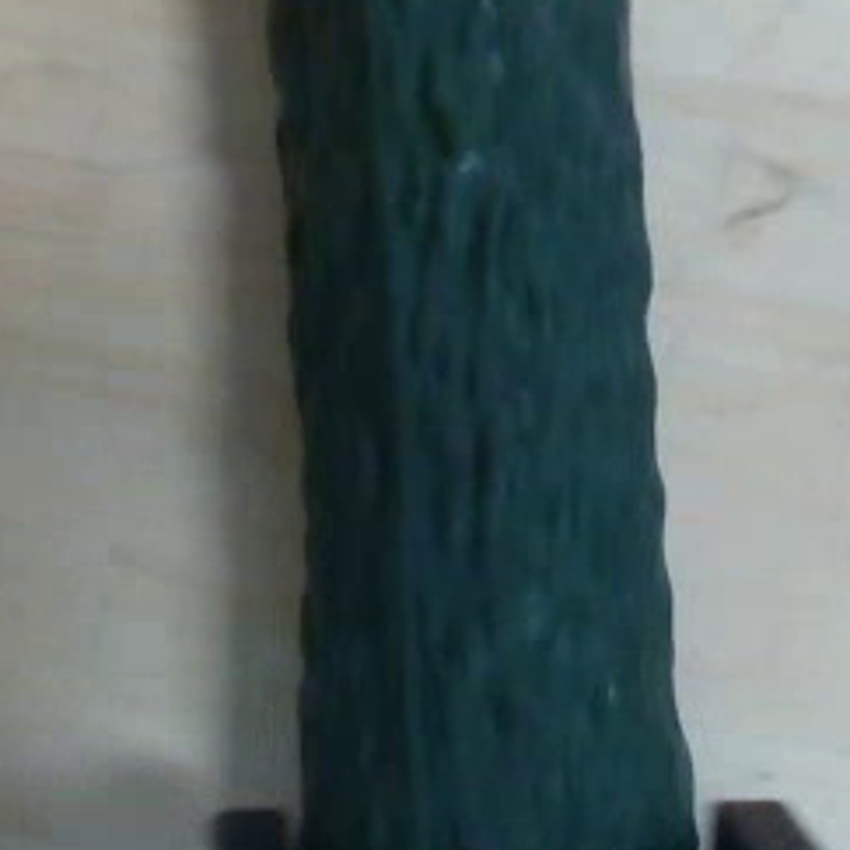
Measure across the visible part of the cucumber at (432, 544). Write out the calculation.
Physical span ≈ 3.3 cm
Endpoints: (304, 551), (664, 533)
Span in the image = sqrt((664 - 304)^2 + (551 - 533)^2) = 360 px
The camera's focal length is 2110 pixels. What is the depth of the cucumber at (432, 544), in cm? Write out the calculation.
Distance = focal length * physical span / span in the image = 2110 * 3.3 / 360 = 19.3 cm
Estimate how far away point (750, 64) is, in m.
0.24
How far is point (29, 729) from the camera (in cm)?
22.4
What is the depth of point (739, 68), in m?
0.24
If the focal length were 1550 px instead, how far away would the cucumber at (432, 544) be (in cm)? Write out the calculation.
Distance = focal length * physical span / span in the image = 1550 * 3.3 / 360 = 14.2 cm
